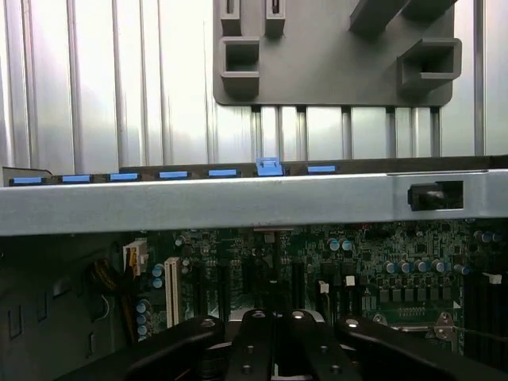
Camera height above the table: 0.27 metres
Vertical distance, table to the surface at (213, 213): 0.17 metres
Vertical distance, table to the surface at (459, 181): 0.17 metres
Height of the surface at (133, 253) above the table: 0.04 metres
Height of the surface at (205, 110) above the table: 0.00 metres
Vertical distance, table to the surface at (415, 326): 0.02 metres
